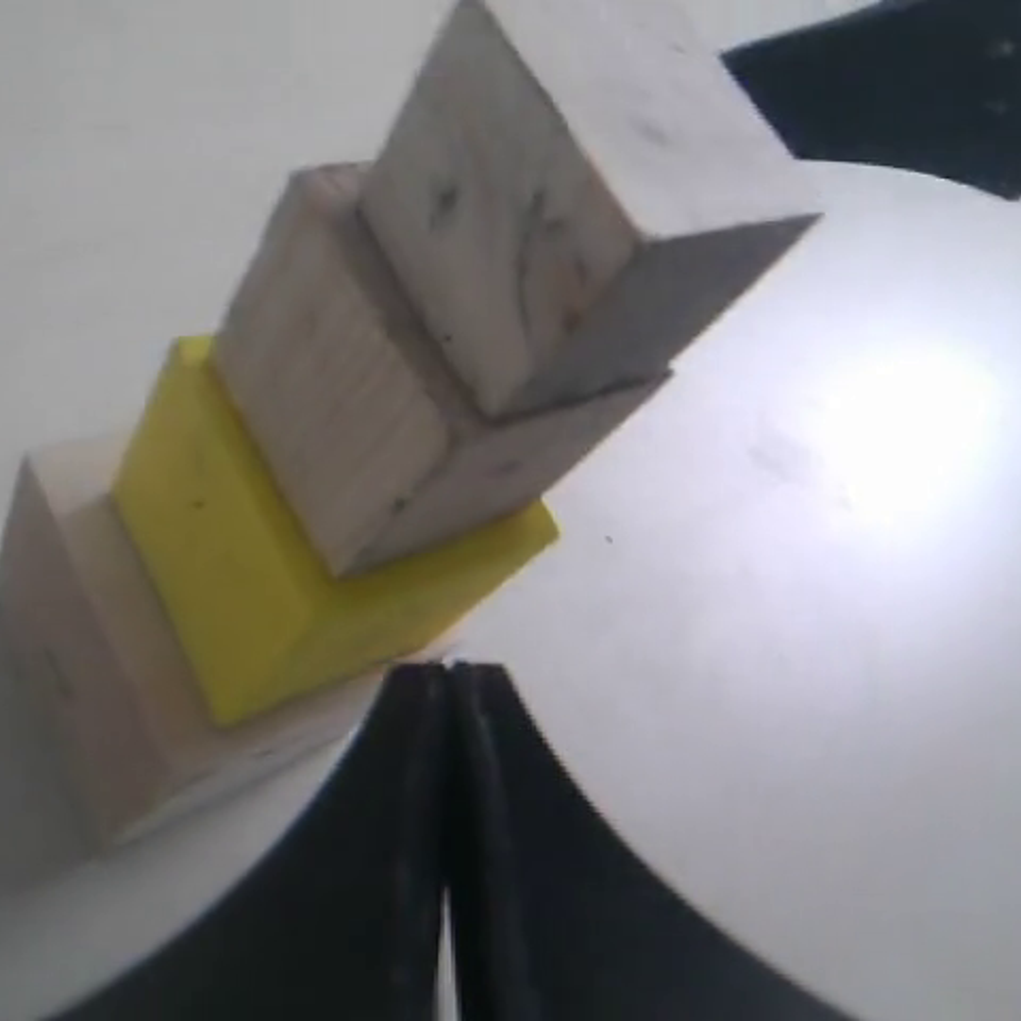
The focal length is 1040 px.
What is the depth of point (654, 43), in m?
0.134
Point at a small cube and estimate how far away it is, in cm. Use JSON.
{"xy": [581, 190], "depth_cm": 12.0}
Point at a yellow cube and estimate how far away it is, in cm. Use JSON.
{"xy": [273, 628], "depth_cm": 18.9}
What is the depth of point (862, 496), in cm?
49.0
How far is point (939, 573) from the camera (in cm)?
48.7
